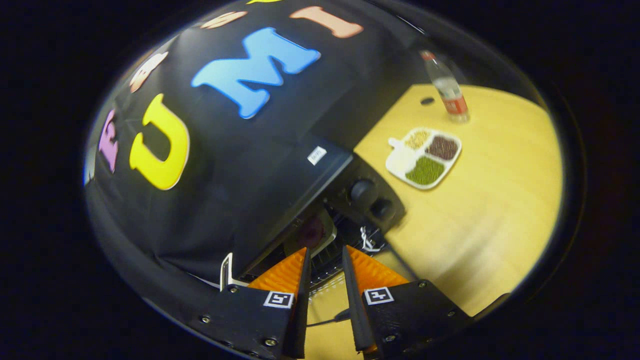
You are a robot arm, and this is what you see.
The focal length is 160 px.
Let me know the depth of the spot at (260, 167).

46 cm

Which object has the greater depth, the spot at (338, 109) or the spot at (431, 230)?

The spot at (338, 109)

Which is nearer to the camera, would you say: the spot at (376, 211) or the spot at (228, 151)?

The spot at (376, 211)

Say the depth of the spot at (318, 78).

38 cm

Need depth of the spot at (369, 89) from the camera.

44 cm

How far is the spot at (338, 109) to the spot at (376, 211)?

38 cm

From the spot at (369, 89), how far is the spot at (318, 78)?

18 cm

